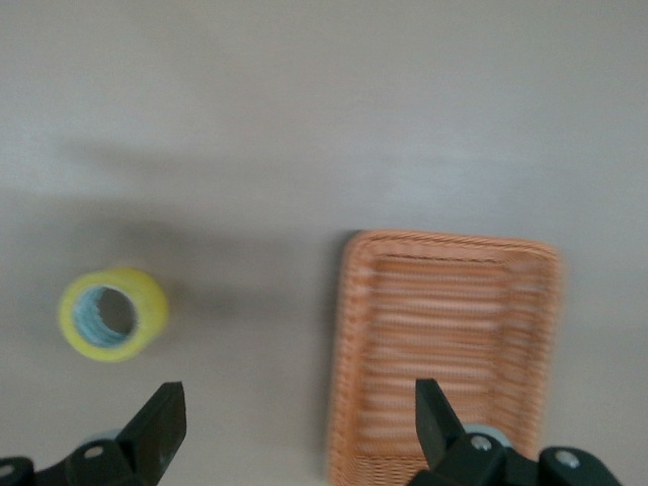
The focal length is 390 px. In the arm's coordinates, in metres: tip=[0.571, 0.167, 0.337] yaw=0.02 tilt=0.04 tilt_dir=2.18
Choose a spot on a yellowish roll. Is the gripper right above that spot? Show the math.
Yellowish roll: pixel (84, 328)
Going straight down, the gripper lands at: (322, 270)
Gap right in the picture ~ -0.284 m
Gap up in the picture ~ -0.062 m
Picture right, in the arm's axes = (cos(yaw), sin(yaw)) = (cos(0.02), sin(0.02)) = (1.000, 0.020)
Picture up, in the arm's axes = (-sin(yaw), cos(yaw)) = (-0.020, 1.000)
Move = gap right * picture right + gap up * picture up = -0.284 * (1.000, 0.020) + (-0.062) * (-0.020, 1.000) = (-0.283, -0.068) m
New position = tip + move = (0.571, 0.167) + (-0.283, -0.068) = (0.288, 0.099) m
Distance to move = sqrt((-0.283)**2 + (-0.068)**2) = 0.291 m
Lined up (within 0.02 m)? 0.291 >= 0.02, so no
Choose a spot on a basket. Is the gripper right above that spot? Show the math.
Basket: pixel (453, 309)
Going straight down, the gripper lands at: (322, 270)
Gap right in the picture ~ 0.166 m
Gap up in the picture ~ -0.051 m
Picture right, in the arm's axes = (cos(yaw), sin(yaw)) = (cos(0.02), sin(0.02)) = (1.000, 0.020)
Picture up, in the arm's axes = (-sin(yaw), cos(yaw)) = (-0.020, 1.000)
Move = gap right * picture right + gap up * picture up = 0.166 * (1.000, 0.020) + (-0.051) * (-0.020, 1.000) = (0.167, -0.048) m
New position = tip + move = (0.571, 0.167) + (0.167, -0.048) = (0.738, 0.119) m
Distance to move = sqrt(0.167**2 + (-0.048)**2) = 0.174 m
Lined up (within 0.02 m)? 0.174 >= 0.02, so no
